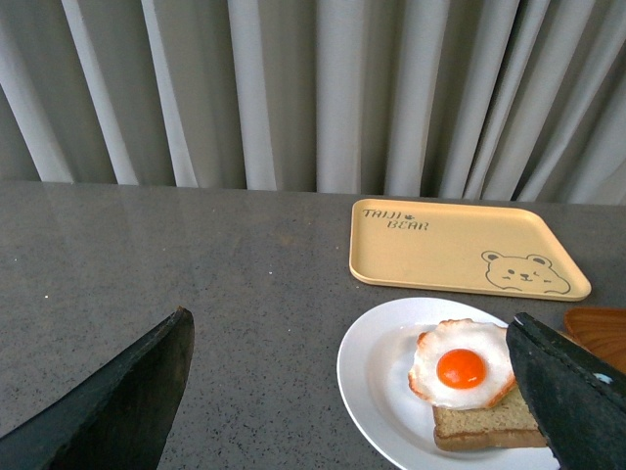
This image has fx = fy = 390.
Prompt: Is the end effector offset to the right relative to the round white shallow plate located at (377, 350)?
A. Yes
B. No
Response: B

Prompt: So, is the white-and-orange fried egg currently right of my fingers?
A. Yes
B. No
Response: A

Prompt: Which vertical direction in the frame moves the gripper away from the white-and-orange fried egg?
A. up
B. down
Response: A

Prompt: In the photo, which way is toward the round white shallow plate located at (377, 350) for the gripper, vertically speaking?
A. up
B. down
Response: B

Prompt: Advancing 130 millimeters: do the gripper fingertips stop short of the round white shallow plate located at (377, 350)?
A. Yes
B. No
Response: A

